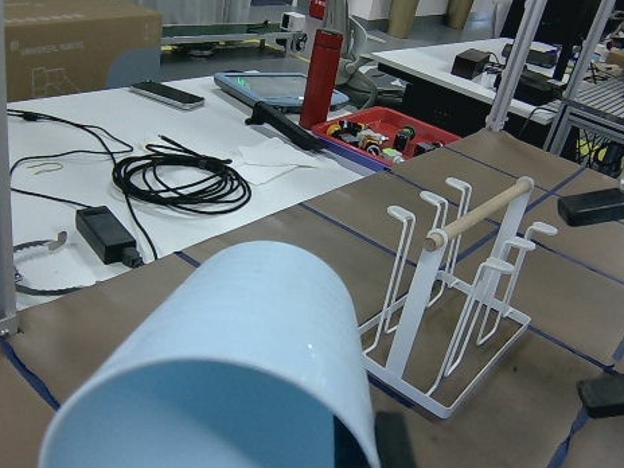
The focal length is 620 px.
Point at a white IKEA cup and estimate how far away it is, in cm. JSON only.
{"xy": [211, 406], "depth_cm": 17.9}
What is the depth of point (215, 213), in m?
1.021
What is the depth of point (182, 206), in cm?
101.5
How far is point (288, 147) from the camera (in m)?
1.318
